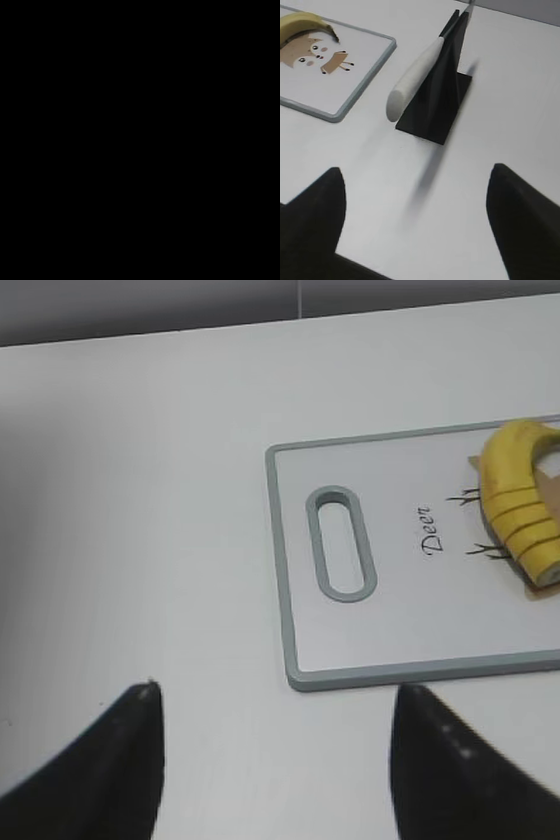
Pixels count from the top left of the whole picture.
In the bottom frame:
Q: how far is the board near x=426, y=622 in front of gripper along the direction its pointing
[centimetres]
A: Around 26.0 centimetres
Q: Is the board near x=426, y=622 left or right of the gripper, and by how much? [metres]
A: Right by 0.099 metres
